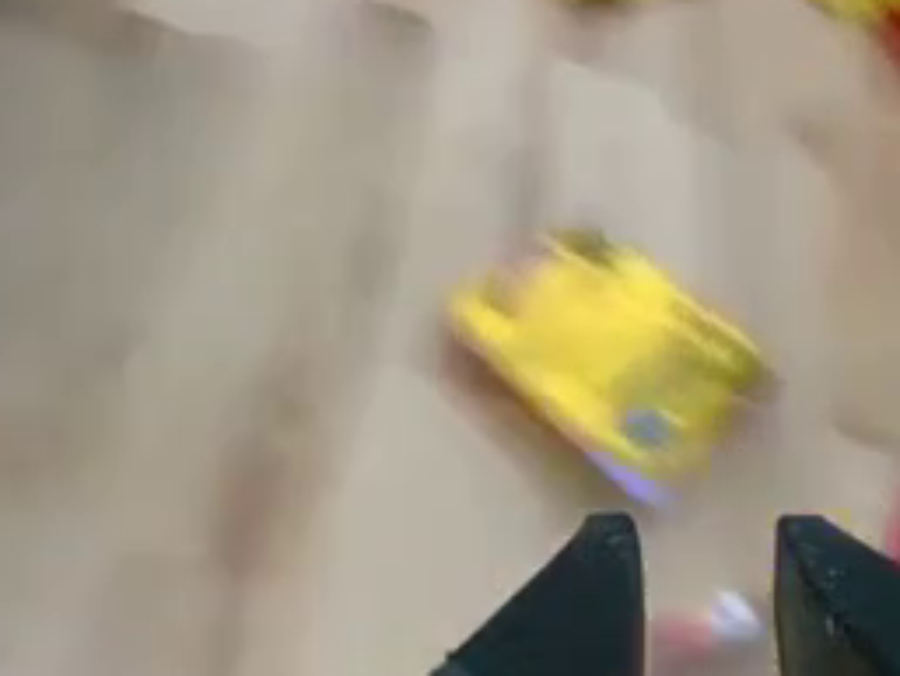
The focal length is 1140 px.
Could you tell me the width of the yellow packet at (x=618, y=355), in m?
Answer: 0.066 m
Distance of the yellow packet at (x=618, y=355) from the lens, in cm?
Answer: 27.8 cm
